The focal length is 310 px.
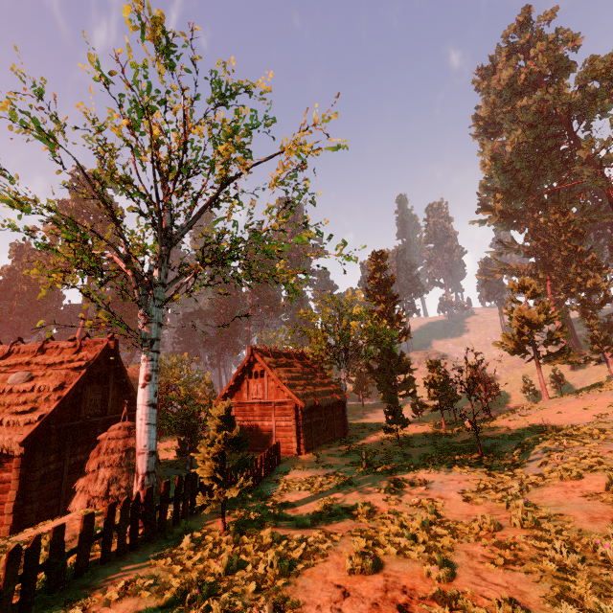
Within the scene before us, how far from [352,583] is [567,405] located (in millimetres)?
26674

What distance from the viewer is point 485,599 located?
5.14m

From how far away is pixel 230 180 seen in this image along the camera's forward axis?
11.2 meters

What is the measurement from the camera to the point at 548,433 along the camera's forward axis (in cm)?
1669

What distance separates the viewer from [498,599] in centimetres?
510

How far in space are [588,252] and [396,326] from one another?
3275cm

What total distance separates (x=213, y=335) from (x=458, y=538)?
254 ft

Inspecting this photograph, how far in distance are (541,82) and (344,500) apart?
243 ft

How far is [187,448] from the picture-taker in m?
20.4

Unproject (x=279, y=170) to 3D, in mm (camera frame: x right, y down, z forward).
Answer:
(-834, -4142, 9367)

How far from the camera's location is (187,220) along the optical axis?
1345 cm

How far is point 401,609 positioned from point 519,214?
2646 inches

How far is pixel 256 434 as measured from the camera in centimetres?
2350

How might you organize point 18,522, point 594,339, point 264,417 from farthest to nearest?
point 594,339
point 264,417
point 18,522

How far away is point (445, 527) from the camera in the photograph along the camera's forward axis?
27.6 feet

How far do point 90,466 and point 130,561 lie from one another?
6.52 m

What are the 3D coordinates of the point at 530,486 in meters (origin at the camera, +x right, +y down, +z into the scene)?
(7.98, 6.40, 10.93)

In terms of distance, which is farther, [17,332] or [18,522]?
[17,332]

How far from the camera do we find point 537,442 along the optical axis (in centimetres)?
1507

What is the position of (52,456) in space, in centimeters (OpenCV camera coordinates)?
(-1070, 630, 1289)

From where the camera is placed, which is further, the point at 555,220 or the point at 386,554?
the point at 555,220

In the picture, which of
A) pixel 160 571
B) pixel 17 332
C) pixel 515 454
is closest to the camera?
pixel 160 571
